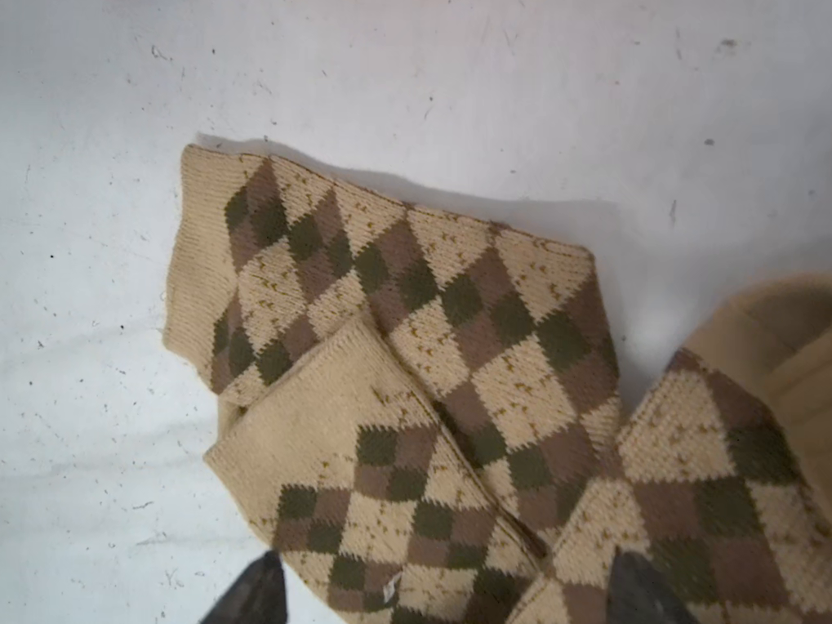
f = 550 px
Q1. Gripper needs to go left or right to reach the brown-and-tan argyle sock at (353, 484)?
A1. left

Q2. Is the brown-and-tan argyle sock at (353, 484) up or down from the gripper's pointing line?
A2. down

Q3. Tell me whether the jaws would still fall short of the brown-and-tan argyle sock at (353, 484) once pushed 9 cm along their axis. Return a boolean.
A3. false

